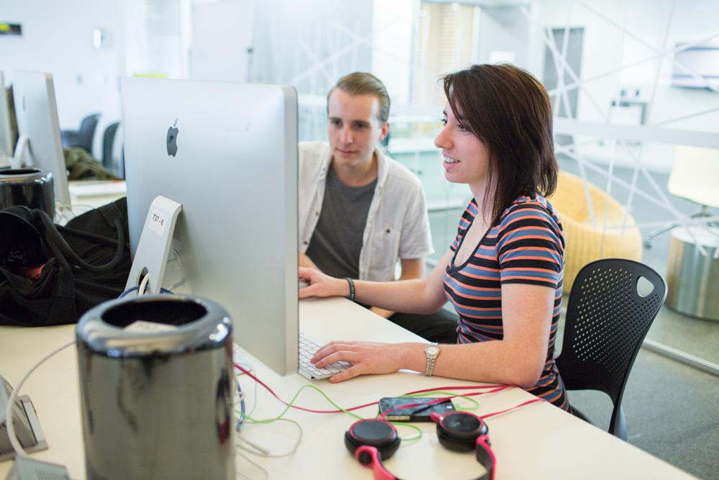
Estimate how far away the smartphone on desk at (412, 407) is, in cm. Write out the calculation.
Opposite edges: (378, 409), (455, 409)
Physical size ≈ 12.9 cm
Size in pixels = 455 − 378 = 77 px
Focal length ≈ 650 px
Distance from the camera = focal length × physical size / size in pixels = 650 × 12.9 / 77 = 108.9 cm
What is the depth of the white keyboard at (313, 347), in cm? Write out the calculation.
Opposite edges: (299, 334), (349, 366)
Physical size ≈ 11.6 cm
Size in pixels = √((349 − 299)² + (366 − 334)²) = 59 px
Distance from the camera = focal length × physical size / size in pixels = 650 × 11.6 / 59 = 127.8 cm
